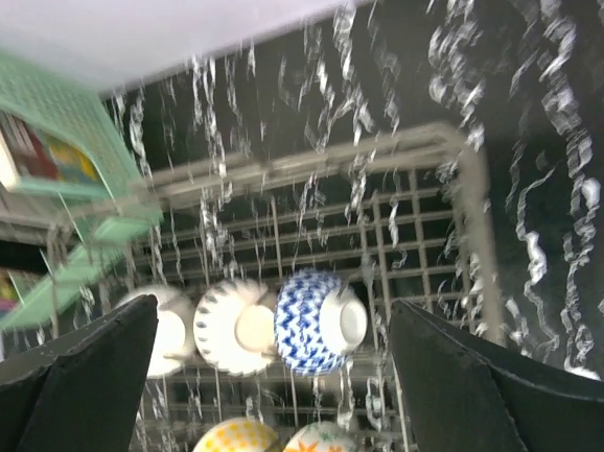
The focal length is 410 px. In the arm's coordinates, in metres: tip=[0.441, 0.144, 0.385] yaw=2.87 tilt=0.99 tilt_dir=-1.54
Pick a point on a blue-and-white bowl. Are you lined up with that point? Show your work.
Blue-and-white bowl: at (319, 315)
Going straight down, the gripper lands at: (400, 285)
Gap right in the image ≈ -0.062 m
Gap up in the image ≈ -0.028 m
Image right, in the arm's axes = (cos(yaw), sin(yaw)) = (cos(2.87), sin(2.87)) = (-0.963, 0.268)
Image up, in the arm's axes = (-sin(yaw), cos(yaw)) = (-0.268, -0.963)
Move = gap right · image right + gap up · image up = -0.062 · (-0.963, 0.268) + (-0.028) · (-0.268, -0.963) = (0.067, 0.010) m
Target = tip + move = (0.441, 0.144) + (0.067, 0.010) = (0.508, 0.154) m
Distance to move = √(0.067² + 0.010²) = 0.068 m
Lined up (within 0.02 m)? 0.068 ≥ 0.02, so no
